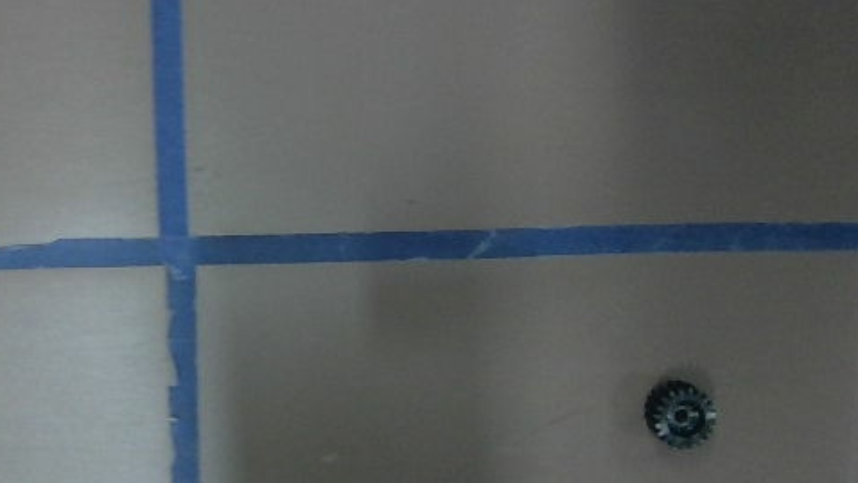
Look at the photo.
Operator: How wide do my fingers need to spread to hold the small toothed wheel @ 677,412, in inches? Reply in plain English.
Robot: The small toothed wheel @ 677,412 is roughly 0.9 in across.
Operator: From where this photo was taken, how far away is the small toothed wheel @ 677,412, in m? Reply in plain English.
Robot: From the viewpoint of this photo, the small toothed wheel @ 677,412 is 0.289 m away.
